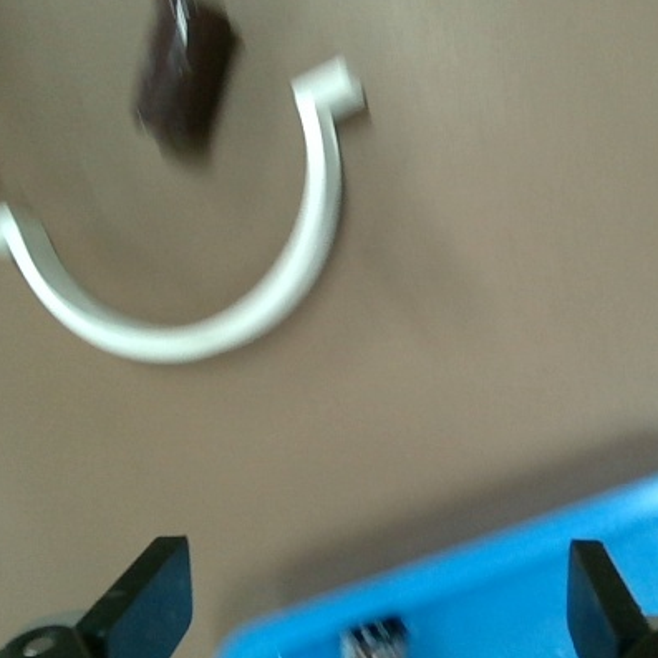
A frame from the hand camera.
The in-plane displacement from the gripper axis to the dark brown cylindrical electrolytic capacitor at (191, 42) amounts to 0.091 m to the left and 0.179 m up.
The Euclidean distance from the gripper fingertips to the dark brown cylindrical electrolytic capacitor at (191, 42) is 0.241 m.
